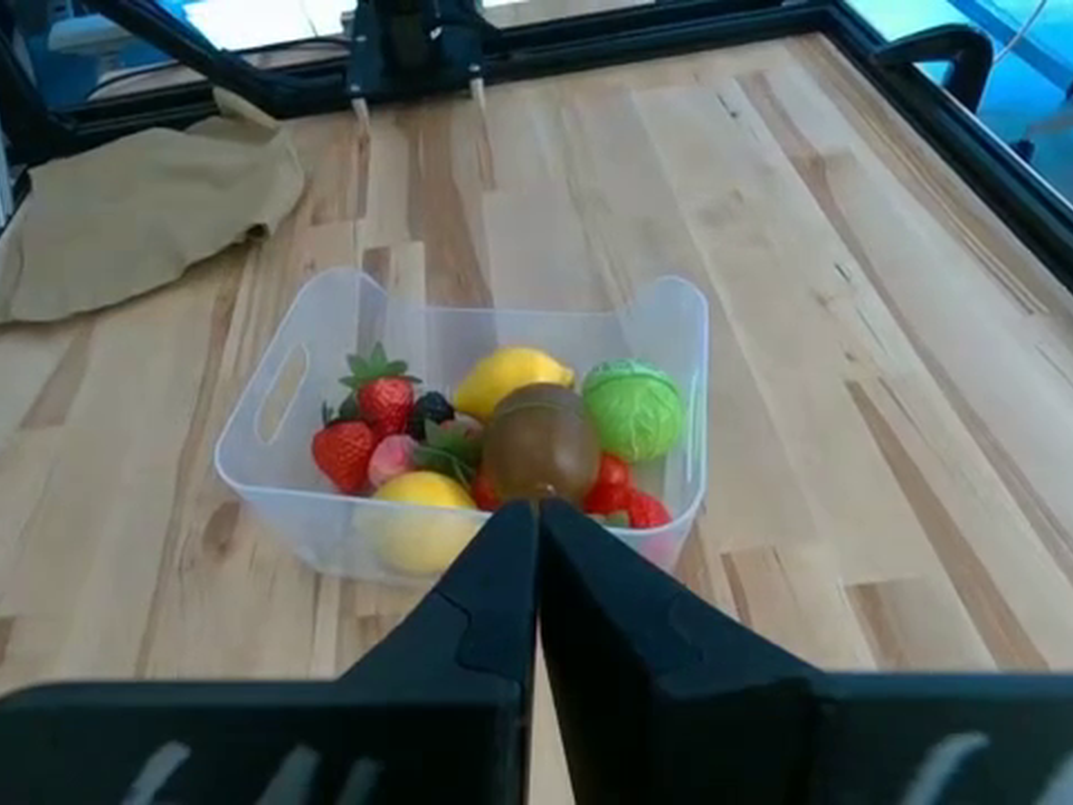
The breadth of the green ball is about 4 centimeters.
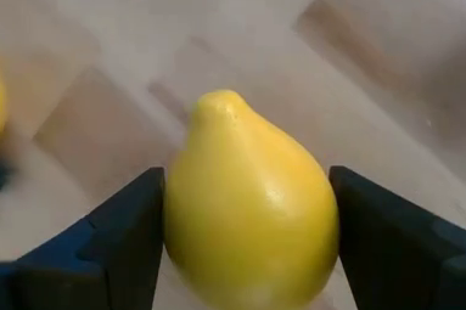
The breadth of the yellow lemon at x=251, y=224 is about 4 centimeters.
